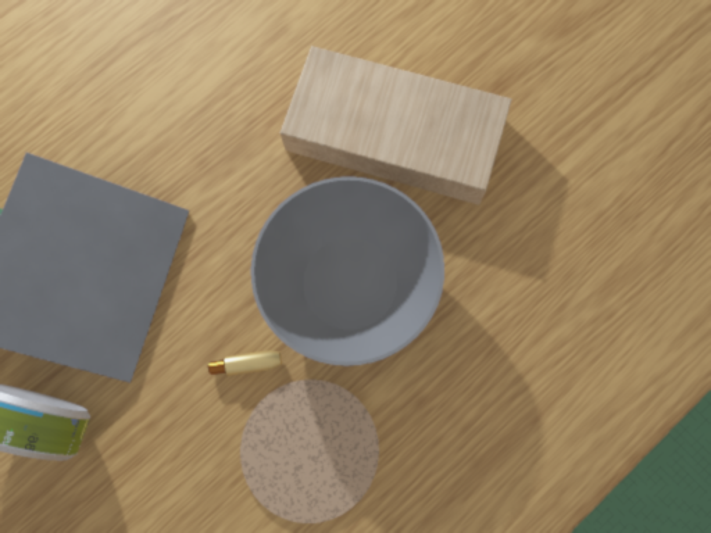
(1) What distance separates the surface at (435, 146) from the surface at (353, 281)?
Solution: 12.3 cm
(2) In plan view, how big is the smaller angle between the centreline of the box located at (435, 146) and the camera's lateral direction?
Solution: 17°
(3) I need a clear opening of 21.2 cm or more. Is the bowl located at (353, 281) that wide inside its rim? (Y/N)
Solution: N
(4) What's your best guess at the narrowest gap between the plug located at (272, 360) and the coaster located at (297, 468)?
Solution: 1.4 cm
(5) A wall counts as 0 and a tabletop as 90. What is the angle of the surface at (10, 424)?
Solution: 72°
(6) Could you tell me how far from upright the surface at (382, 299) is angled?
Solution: 90°
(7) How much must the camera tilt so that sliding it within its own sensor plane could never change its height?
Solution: 14°
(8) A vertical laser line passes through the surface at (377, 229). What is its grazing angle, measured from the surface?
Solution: 45°
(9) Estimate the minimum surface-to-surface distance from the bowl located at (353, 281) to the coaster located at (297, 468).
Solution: 2.7 cm
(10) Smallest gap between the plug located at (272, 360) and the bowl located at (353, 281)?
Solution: 2.2 cm
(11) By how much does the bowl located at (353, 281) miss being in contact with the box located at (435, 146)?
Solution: 2.6 cm
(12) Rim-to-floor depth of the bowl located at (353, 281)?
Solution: 5.1 cm
